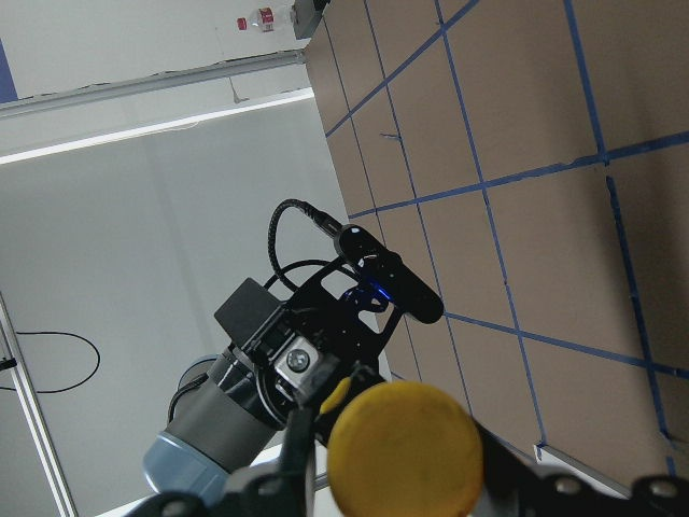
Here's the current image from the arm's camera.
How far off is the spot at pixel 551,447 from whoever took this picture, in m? 0.791 meters
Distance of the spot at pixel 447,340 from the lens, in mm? 1048 millimeters
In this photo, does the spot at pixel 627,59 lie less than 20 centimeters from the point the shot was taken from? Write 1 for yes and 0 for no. 0
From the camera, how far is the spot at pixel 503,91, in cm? 66.0 centimeters
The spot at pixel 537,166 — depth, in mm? 638 millimeters
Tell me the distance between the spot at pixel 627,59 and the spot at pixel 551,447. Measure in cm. 58.4 centimeters
